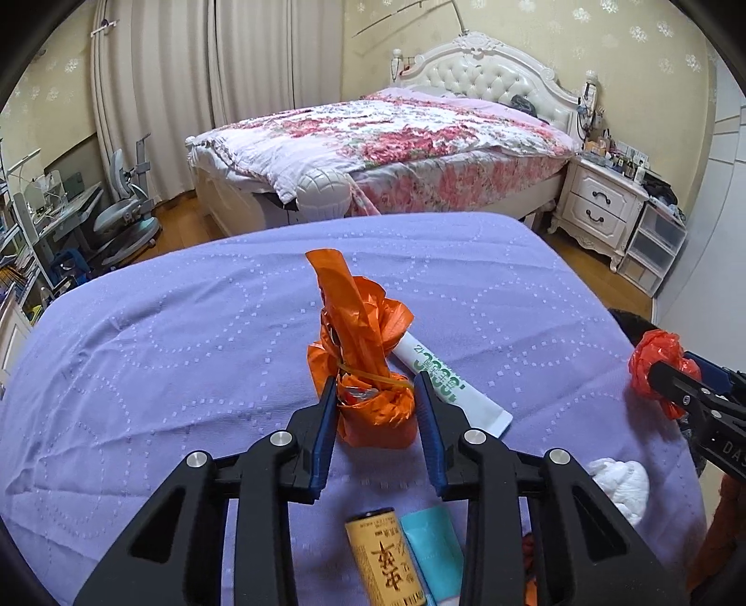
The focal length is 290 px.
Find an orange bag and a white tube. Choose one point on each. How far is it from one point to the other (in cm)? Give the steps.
Orange bag: at (363, 325), depth ≈ 11.3 cm
White tube: at (488, 417), depth ≈ 14.4 cm
Offset in the image plane ≈ 8.6 cm
Depth offset = 14.4 - 11.3 = 3.1 cm
Straight-line distance = √(offset in the image plane² + depth offset²) = √(8.6² + 3.1²) = 9.1 cm
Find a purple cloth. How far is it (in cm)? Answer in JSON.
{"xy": [177, 354], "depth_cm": 17.7}
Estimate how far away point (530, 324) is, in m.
0.20
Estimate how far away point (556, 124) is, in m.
1.36
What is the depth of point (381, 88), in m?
2.33
